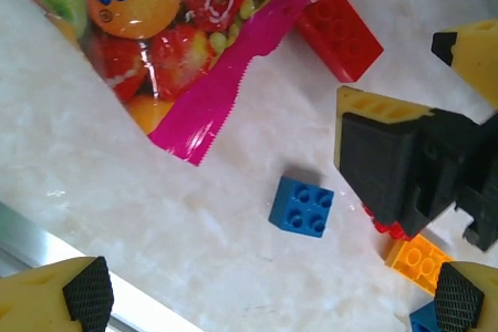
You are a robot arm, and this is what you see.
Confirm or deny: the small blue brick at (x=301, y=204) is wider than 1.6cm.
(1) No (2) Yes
(2) Yes
